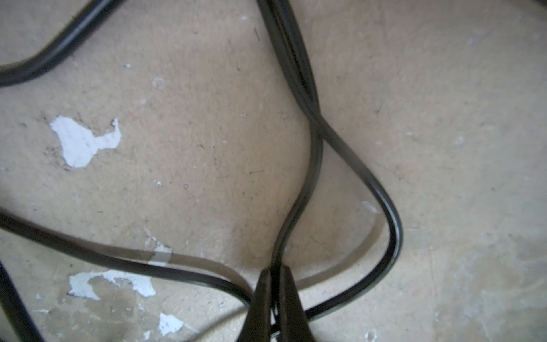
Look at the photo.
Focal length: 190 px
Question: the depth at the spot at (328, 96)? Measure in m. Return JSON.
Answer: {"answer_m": 0.077}

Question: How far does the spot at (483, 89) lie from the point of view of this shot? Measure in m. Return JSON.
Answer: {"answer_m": 0.075}

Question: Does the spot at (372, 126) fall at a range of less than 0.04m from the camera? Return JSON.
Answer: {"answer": false}

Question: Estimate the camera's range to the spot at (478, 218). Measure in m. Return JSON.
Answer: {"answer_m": 0.088}

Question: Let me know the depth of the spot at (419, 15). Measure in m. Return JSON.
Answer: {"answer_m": 0.070}

